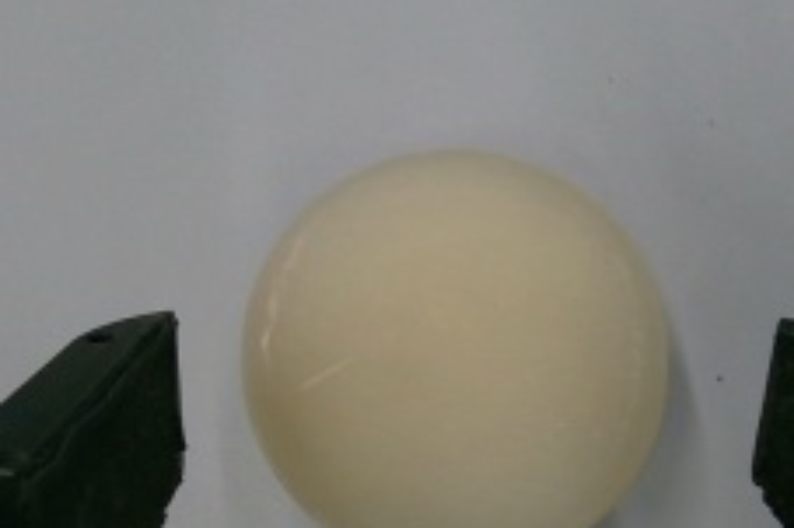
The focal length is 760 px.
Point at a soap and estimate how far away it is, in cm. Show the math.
Location: (456, 358)
Edges: (246, 361), (666, 361)
Size in pixels = 666 - 246 = 420 px
Actual size ≈ 6.3 cm
Depth = focal length · actual size / size in pixels = 760 · 6.3 / 420 = 11.4 cm
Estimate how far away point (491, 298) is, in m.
0.110
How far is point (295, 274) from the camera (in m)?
0.116
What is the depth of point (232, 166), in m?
0.156
